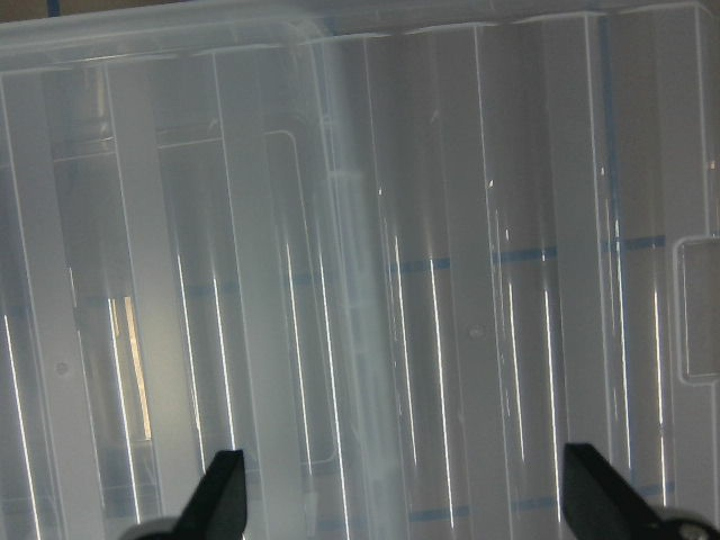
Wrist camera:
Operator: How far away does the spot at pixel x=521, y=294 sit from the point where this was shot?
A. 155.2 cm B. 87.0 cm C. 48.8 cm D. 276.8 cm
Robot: C
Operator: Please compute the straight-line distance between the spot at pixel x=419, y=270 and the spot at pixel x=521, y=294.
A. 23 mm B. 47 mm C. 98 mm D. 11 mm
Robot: C
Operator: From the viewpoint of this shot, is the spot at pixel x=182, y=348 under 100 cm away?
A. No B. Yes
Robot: B
